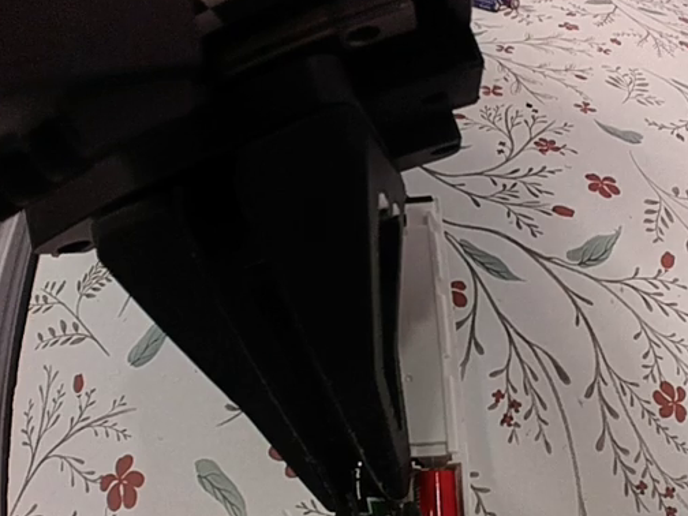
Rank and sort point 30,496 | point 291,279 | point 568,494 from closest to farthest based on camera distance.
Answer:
point 291,279
point 568,494
point 30,496

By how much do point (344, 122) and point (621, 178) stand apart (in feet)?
0.585

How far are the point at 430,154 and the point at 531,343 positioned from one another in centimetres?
7.3

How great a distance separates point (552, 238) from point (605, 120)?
101 mm

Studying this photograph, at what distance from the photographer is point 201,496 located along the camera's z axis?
127 millimetres

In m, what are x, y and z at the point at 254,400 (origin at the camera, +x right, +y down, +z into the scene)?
(-0.017, 0.027, 0.085)

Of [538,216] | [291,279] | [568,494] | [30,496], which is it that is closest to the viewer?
[291,279]

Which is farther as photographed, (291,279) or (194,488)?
(194,488)

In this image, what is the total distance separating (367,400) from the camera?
82 millimetres

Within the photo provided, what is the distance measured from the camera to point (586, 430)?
12.2 cm

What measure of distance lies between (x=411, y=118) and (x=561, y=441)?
0.335 ft

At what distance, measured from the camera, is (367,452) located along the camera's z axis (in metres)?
0.086

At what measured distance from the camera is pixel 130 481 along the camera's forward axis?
0.435ft

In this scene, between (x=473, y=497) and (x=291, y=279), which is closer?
(x=291, y=279)

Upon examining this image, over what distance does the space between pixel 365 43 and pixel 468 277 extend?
0.356ft

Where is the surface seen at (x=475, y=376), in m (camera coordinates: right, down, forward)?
(0.042, 0.037, 0.141)

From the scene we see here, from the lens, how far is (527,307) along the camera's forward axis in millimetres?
154

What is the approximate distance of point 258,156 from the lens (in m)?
0.070

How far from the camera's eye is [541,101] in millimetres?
236

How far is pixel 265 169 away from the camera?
0.070 metres

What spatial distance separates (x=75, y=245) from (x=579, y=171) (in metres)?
0.201

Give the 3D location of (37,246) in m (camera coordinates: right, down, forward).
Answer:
(-0.062, -0.003, 0.081)

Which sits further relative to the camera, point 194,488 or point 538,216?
point 538,216
